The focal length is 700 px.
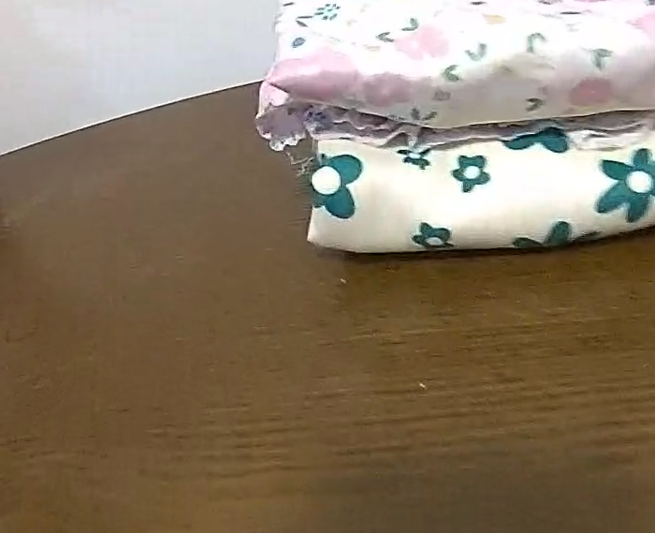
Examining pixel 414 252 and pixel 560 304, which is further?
pixel 414 252

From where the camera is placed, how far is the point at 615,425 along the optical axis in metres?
0.186

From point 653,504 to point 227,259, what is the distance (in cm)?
20.1

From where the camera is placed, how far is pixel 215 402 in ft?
0.761

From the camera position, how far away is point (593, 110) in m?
0.226

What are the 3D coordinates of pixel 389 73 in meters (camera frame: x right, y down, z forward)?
(0.020, -0.064, 0.223)

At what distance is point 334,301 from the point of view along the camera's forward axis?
26.1 cm

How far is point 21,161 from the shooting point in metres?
0.489

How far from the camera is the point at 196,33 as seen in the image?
0.475m

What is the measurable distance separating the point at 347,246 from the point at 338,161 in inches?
1.28

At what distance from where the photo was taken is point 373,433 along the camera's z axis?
205 millimetres

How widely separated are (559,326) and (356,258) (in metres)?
0.089

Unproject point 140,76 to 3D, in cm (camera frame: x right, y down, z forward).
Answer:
(-13.6, -14.7, 49.8)

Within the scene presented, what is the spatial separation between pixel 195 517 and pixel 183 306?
0.106 m

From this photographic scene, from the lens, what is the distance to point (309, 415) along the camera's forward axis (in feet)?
0.712

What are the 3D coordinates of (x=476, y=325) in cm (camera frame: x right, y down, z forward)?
(5.1, 1.9, 23.2)

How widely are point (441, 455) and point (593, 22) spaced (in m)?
0.151

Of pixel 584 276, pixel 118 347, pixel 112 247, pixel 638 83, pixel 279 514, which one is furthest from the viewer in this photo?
pixel 112 247

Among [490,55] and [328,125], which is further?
[328,125]

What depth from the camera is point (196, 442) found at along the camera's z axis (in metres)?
0.219

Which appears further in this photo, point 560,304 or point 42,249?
point 42,249

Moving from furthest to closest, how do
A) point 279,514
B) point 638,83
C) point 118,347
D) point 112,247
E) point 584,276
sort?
point 112,247, point 118,347, point 584,276, point 638,83, point 279,514
